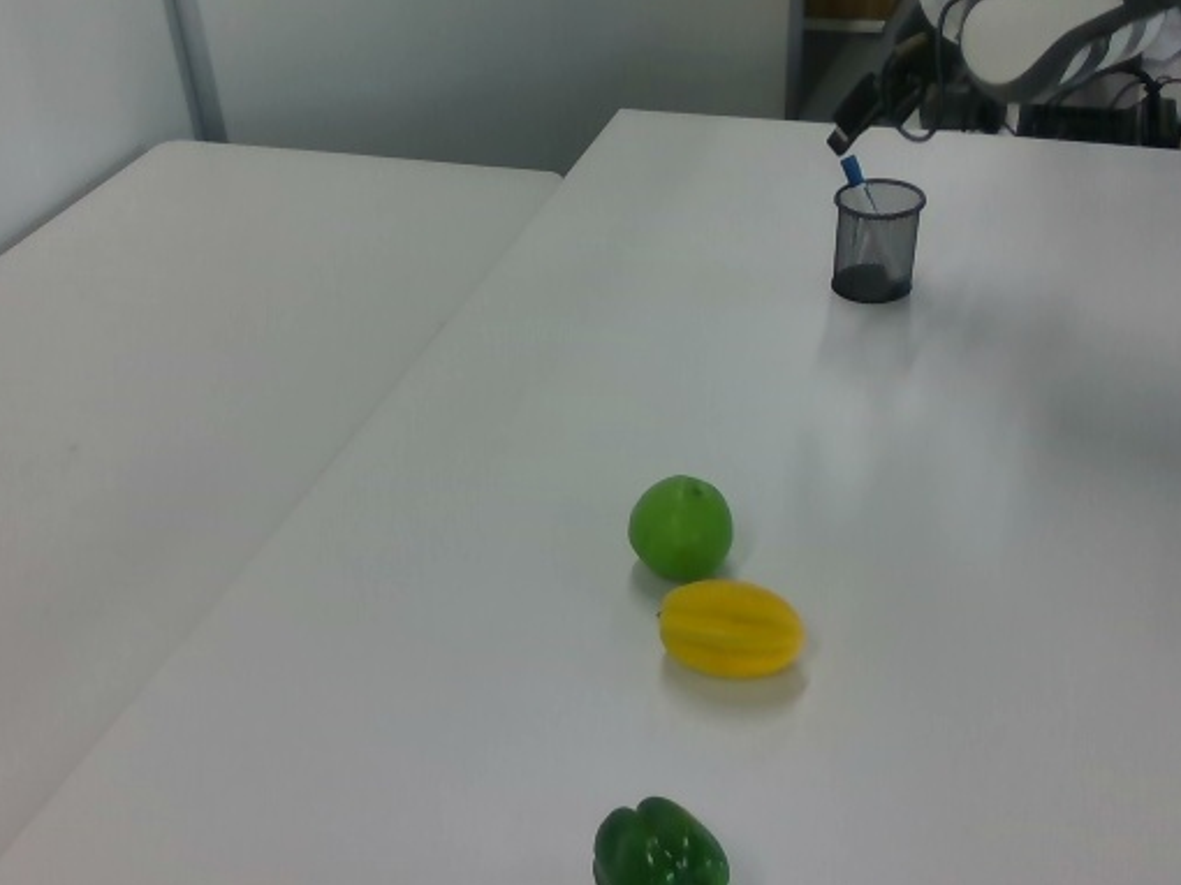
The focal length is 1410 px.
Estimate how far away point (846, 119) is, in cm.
131.6
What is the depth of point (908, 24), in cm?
125.8
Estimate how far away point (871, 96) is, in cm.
127.9
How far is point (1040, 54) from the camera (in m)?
1.061
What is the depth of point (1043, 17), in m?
1.048
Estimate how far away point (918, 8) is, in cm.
124.9
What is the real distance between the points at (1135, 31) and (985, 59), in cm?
12.9
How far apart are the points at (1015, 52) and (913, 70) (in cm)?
20.8
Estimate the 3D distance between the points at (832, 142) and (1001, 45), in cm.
29.5
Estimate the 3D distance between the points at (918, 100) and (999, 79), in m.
0.301
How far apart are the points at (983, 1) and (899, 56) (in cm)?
19.4
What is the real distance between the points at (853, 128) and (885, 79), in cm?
5.1
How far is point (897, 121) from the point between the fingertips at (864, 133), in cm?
4.2
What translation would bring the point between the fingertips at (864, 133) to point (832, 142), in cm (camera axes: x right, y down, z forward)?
-3.9, 1.8, -3.5
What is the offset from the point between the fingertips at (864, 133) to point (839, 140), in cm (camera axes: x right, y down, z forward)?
-3.4, 1.8, -4.4
